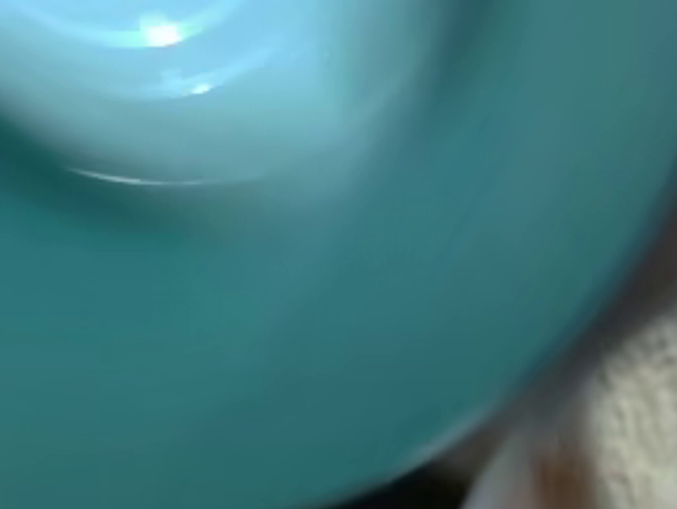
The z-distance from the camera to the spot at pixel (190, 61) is 0.111m.
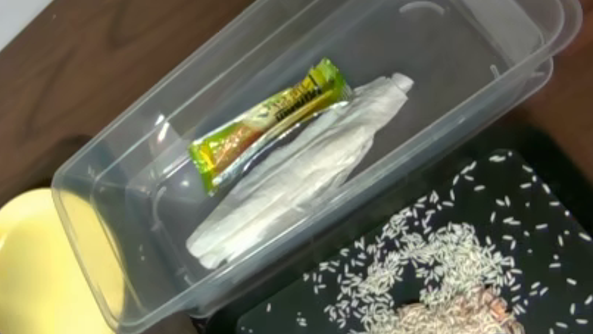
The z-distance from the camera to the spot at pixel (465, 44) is 0.357m.
